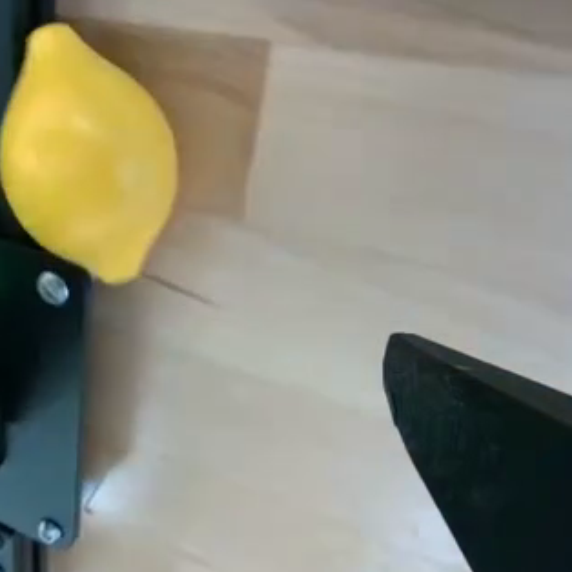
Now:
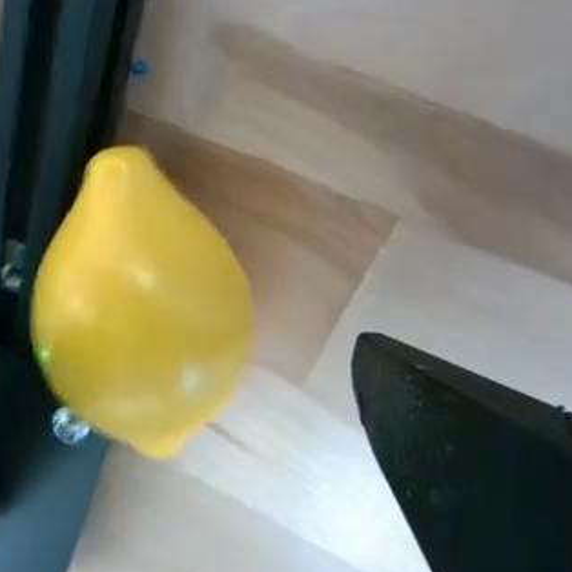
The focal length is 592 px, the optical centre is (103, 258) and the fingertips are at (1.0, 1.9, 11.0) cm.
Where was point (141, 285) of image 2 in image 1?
[81, 128]
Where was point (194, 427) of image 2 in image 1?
[145, 246]
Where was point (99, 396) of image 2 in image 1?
[67, 227]
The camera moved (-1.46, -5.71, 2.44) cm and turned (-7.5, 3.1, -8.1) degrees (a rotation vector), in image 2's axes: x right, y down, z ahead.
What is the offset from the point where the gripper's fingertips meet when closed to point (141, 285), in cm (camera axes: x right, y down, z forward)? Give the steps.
In image 1: (81, 128)
Lens distortion: small
With the camera's turn undone = (81, 128) rotated by (7.5, -3.1, 8.1) degrees = (72, 39)
Shift in y = 39 - 285 = -246 px
Pixels from centre = 39 - 258 = -219 px
Depth = (focal length × move down - pixels from centre × move ahead) / shift = (592 × (-5.71) - (-219) × 2.44) / (-246) = (-3380.32 - (-534.36)) / (-246) = -2845.96 / (-246) = 11.6 cm
Right of the camera = (x - centre x) × depth / focal length = (141 - 103) × 11.6 / 592 = 0.7 cm
Down from the camera = (y - centre y) × depth / focal length = (285 - 258) × 11.6 / 592 = 0.5 cm
Offset = (right, down, depth) - fingertips = (0.7, 0.5, 11.6) - (1.0, 1.9, 11.0) = (-0.3, -1.4, 0.6) cm
Between the fingers? maybe
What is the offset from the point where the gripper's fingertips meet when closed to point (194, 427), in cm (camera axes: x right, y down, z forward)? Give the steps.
In image 1: (145, 246)
Lens distortion: small
With the camera's turn undone = (145, 246) rotated by (7.5, -3.1, 8.1) degrees = (120, 172)
Shift in y = 172 - 427 = -255 px
Pixels from centre = 172 - 258 = -86 px
Depth = (focal length × move down - pixels from centre × move ahead) / shift = (592 × (-5.71) - (-86) × 2.44) / (-255) = (-3380.32 - (-209.84)) / (-255) = -3170.48 / (-255) = 12.4 cm
Right of the camera = (x - centre x) × depth / focal length = (194 - 103) × 12.4 / 592 = 1.9 cm
Down from the camera = (y - centre y) × depth / focal length = (427 - 258) × 12.4 / 592 = 3.5 cm
Offset = (right, down, depth) - fingertips = (1.9, 3.5, 12.4) - (1.0, 1.9, 11.0) = (0.9, 1.6, 1.4) cm
Between the fingers? no
